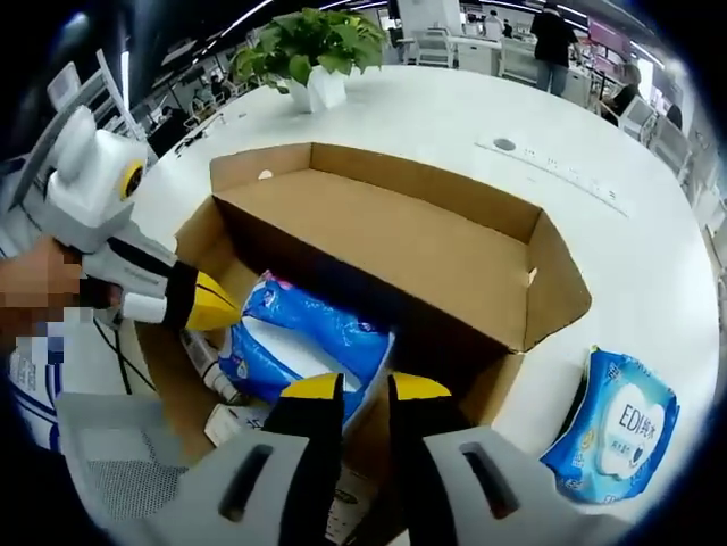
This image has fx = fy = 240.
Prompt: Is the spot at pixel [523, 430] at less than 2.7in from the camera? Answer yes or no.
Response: No

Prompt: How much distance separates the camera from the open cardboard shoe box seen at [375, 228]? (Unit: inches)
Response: 6.7in

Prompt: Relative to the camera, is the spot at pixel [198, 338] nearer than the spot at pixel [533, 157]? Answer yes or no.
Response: Yes

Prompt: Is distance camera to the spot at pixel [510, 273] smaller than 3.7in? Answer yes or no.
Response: No

